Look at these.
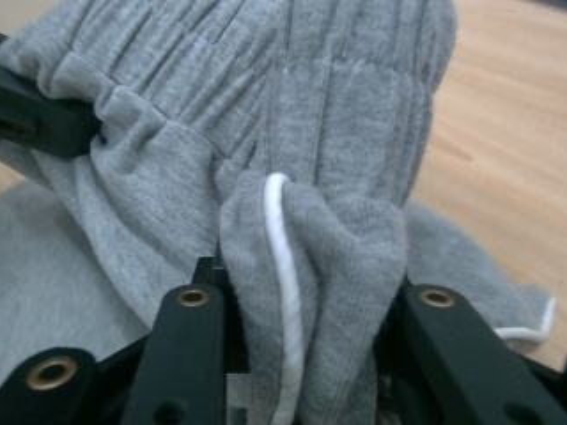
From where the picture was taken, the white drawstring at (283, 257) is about 7.4 cm away.
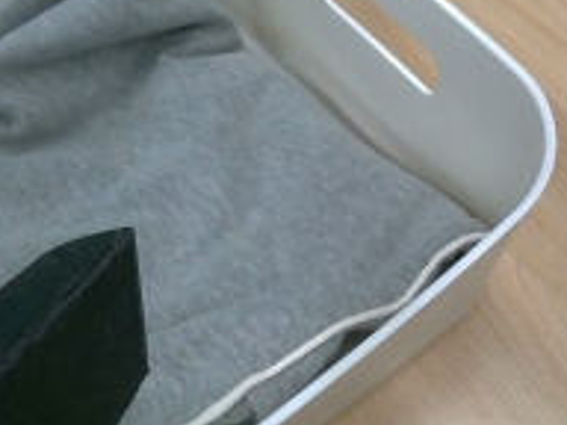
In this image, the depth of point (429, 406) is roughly 22.6 cm.
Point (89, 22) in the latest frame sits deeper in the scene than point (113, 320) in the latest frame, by 16.0 cm.
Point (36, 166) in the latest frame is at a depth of 25.3 cm.
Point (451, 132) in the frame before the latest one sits 23.0 cm from the camera.
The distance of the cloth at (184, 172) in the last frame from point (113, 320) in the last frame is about 15.9 cm.
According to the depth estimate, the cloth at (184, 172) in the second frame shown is 24.5 cm from the camera.
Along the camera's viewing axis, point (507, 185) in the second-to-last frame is 20.8 cm out.
